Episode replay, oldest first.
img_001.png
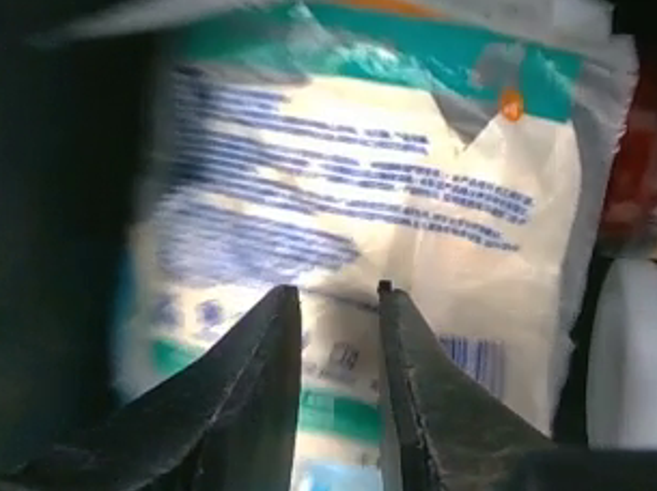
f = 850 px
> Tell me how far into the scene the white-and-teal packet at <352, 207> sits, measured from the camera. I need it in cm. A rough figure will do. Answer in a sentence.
Relative to the camera, the white-and-teal packet at <352, 207> sits at a depth of 16 cm.
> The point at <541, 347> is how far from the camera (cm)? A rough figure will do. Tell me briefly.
The camera depth at the point at <541, 347> is 15 cm.
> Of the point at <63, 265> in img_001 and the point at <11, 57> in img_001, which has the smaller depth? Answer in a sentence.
Depth-wise, of the point at <63, 265> in img_001 and the point at <11, 57> in img_001, the nearer is the point at <11, 57> in img_001.
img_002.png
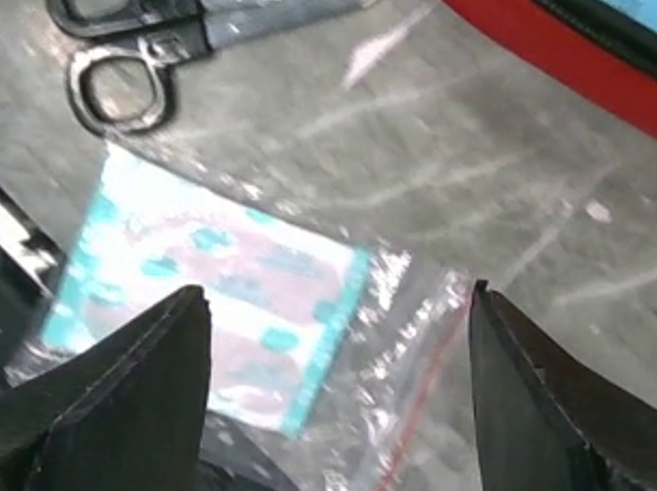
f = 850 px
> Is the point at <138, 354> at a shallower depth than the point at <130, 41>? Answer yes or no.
yes
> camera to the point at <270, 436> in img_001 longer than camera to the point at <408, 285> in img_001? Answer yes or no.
no
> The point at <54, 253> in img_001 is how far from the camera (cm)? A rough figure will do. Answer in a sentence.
Relative to the camera, the point at <54, 253> in img_001 sits at a depth of 17 cm.
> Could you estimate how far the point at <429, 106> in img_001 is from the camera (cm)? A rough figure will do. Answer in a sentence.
The point at <429, 106> in img_001 sits 15 cm from the camera.
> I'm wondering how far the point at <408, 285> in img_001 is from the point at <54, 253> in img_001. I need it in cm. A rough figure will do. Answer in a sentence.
The distance from the point at <54, 253> in img_001 to the point at <408, 285> in img_001 is 7 cm.
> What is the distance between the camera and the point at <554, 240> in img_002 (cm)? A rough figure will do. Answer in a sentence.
The z-distance from the camera to the point at <554, 240> in img_002 is 27 cm.
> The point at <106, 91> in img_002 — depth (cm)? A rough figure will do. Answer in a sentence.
In camera coordinates, the point at <106, 91> in img_002 has a depth of 27 cm.
